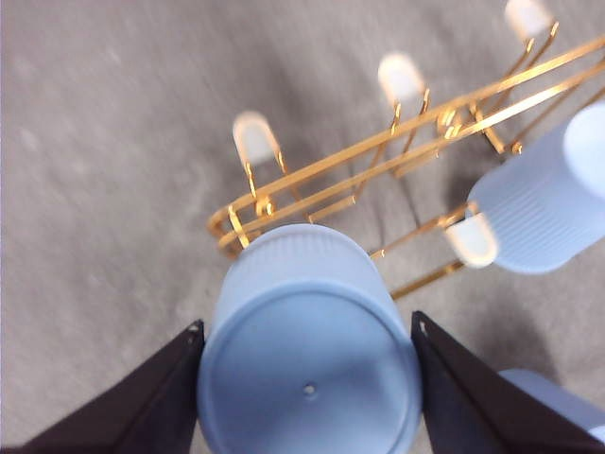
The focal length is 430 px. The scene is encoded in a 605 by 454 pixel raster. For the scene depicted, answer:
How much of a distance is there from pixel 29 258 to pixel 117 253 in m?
0.074

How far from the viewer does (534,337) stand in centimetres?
34.4

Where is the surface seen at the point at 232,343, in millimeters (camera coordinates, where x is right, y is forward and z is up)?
(-18, 101, -27)

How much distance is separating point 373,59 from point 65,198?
29.9 centimetres

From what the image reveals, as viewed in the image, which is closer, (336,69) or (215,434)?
(215,434)

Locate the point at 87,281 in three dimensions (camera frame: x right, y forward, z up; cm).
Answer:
(-18.4, 35.8, -4.5)

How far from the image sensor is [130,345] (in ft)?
1.138

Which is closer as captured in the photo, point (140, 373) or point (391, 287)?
point (140, 373)

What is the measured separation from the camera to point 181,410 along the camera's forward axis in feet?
0.317

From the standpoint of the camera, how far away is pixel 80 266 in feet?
1.182

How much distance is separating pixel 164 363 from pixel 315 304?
3.6 cm

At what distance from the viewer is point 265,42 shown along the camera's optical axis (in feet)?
1.311

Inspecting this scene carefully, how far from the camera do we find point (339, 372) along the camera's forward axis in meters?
0.103

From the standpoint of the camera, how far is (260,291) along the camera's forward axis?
0.100 meters

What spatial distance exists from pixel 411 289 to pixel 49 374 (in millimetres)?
298

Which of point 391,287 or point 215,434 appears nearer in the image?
point 215,434

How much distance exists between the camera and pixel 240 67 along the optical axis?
39.5cm

